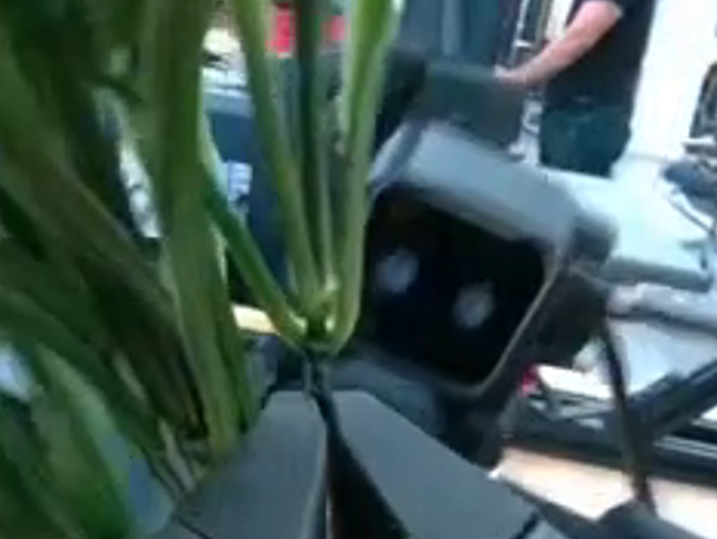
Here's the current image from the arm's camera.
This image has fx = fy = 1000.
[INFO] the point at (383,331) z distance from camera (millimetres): 234
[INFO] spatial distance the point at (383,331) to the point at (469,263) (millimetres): 26
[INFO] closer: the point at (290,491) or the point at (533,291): point at (290,491)
